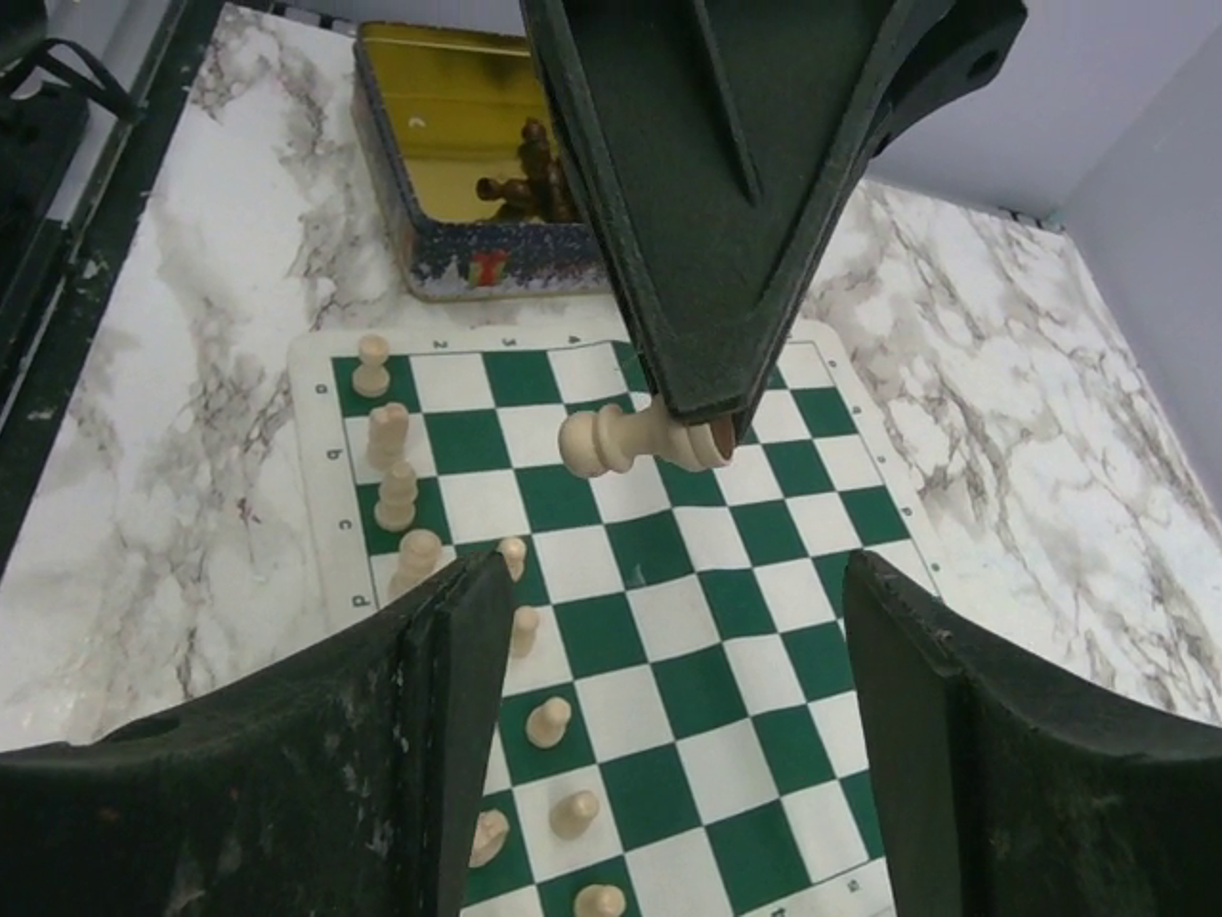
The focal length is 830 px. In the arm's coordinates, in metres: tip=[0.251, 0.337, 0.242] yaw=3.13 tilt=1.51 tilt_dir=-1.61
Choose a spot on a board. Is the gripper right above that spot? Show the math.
Board: pixel (678, 583)
Where the gripper would land: (460, 834)
Error right in the image ≈ 0.086 m
Error up in the image ≈ 0.122 m
Image right, in the arm's axes = (cos(yaw), sin(yaw)) = (cos(3.13), sin(3.13)) = (-1.000, 0.012)
Image up, in the arm's axes = (-sin(yaw), cos(yaw)) = (-0.012, -1.000)
Move = error right × image right + error up × image up = 0.086 × (-1.000, 0.012) + 0.122 × (-0.012, -1.000) = (-0.087, -0.121) m
Goal = tip + move = (0.251, 0.337) + (-0.087, -0.121) = (0.164, 0.216) m
Distance to move = √((-0.087)² + (-0.121)²) = 0.149 m
Lined up (within 0.02 m)? 0.149 ≥ 0.02, so no
